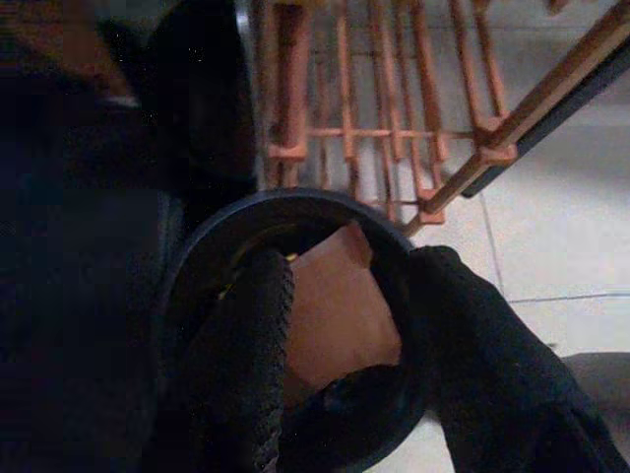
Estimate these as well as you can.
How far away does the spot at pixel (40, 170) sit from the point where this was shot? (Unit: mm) Estimated at 356 mm.
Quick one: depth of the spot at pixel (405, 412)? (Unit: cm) 35.1 cm or so.
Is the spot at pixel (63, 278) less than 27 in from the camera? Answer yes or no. Yes
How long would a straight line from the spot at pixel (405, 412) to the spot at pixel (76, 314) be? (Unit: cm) About 29.0 cm, straight-line.
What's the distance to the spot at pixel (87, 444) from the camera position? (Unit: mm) Close to 307 mm.
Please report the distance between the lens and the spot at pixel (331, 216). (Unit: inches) Somewhere near 16.0 in.
